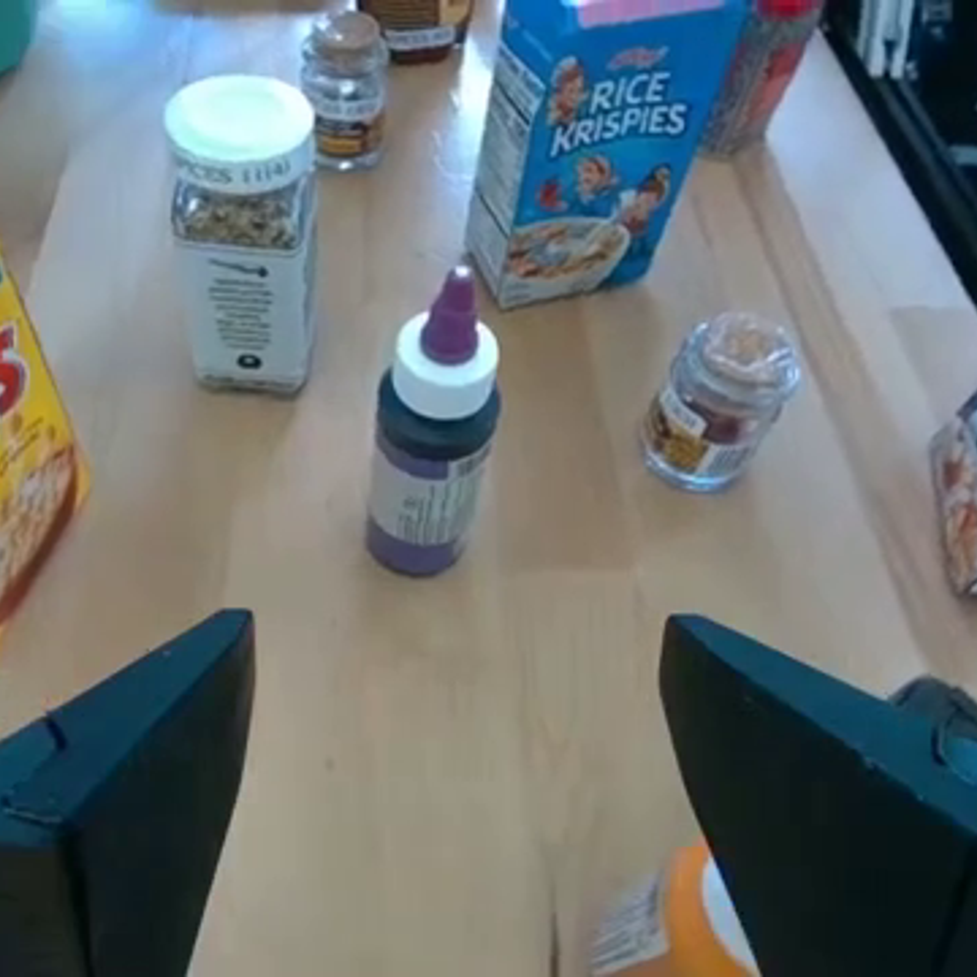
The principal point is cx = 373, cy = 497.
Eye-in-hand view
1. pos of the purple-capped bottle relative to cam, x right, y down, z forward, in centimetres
(1.7, -1.4, 24.4)
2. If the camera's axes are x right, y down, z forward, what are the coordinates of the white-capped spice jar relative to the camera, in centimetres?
(-4.1, -8.5, 27.8)
